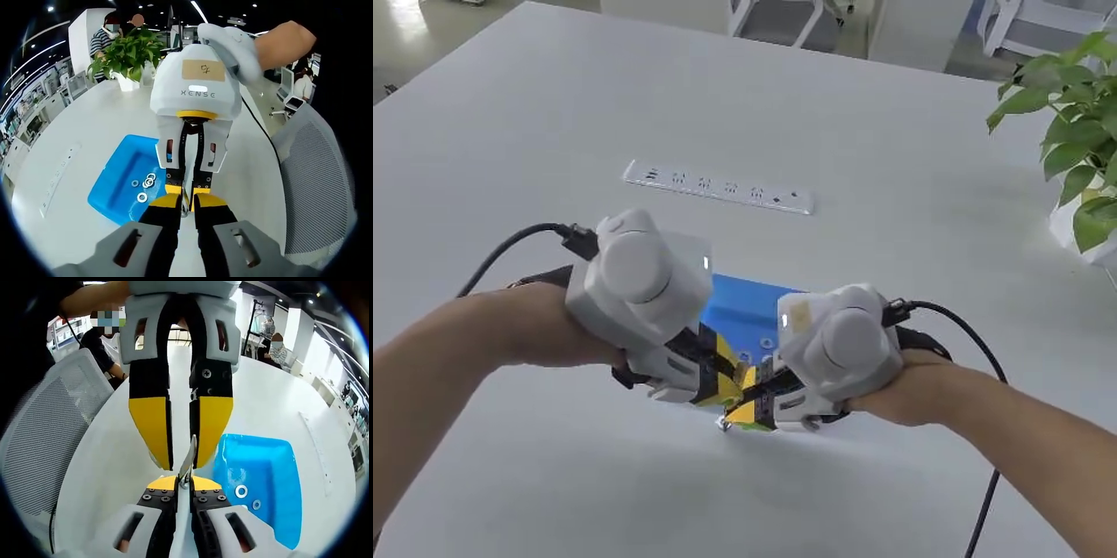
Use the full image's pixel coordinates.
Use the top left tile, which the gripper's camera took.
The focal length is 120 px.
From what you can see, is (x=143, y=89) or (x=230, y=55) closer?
(x=230, y=55)

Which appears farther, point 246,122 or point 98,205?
point 246,122

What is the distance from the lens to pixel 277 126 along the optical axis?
1578 mm

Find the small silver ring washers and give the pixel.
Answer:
[148,182]

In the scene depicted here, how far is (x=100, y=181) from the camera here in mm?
166

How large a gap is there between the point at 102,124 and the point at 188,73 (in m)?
0.421

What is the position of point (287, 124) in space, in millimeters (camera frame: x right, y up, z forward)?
(288, 44, 261)

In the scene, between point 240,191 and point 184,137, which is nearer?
point 184,137

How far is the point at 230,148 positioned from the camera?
28.4 cm

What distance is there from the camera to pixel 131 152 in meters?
0.253

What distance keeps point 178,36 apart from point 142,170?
185.0 centimetres

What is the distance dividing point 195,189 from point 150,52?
542 mm

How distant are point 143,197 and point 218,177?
14.9cm

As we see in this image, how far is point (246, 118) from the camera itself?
0.375 m

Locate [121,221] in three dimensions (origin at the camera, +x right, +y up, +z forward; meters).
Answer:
(-0.092, -0.116, 0.124)

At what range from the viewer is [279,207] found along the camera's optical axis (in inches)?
6.58

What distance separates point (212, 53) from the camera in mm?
62

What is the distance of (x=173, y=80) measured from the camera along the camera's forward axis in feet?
0.207
